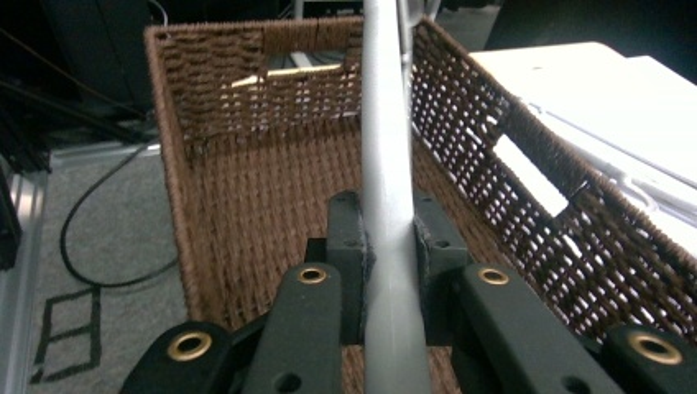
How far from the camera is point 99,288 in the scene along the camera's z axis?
924 mm

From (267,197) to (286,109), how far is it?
101 mm

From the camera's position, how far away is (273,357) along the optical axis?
0.171 ft

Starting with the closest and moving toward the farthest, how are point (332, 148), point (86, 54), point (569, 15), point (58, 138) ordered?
point (332, 148), point (86, 54), point (58, 138), point (569, 15)

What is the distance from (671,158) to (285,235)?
0.537 metres

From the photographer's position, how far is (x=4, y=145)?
3.222ft

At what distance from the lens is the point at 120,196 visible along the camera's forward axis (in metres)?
1.112

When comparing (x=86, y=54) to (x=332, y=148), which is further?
(x=86, y=54)

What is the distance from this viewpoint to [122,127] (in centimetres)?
118.5

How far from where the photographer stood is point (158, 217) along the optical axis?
1.086 metres

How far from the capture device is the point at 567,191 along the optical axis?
25.7cm

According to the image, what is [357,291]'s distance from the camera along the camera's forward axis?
0.081 meters

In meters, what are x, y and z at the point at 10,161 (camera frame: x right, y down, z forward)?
(-0.965, -0.102, 1.012)

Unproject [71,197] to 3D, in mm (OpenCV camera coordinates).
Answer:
(-850, 1, 1085)

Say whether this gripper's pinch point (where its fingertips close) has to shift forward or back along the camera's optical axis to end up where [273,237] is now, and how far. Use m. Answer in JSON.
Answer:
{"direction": "forward", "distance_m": 0.194}

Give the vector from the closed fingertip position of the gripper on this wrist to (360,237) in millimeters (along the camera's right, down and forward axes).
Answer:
(-7, 2, -28)

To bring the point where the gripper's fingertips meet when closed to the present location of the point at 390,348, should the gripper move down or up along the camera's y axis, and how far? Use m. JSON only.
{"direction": "down", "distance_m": 0.025}

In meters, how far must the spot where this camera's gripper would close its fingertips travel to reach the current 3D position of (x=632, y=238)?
0.204

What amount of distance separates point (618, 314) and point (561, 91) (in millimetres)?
430

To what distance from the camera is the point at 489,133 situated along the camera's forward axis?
31.5cm

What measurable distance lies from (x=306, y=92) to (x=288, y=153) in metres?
0.065

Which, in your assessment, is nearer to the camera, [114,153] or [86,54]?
[86,54]

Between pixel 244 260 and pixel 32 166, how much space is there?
3.870ft

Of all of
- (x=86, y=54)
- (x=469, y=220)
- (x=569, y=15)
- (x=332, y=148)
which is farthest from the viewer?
(x=569, y=15)

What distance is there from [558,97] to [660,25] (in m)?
0.917

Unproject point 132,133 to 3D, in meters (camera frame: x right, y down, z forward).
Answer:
(-0.733, -0.216, 1.202)

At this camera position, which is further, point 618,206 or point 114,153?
point 114,153
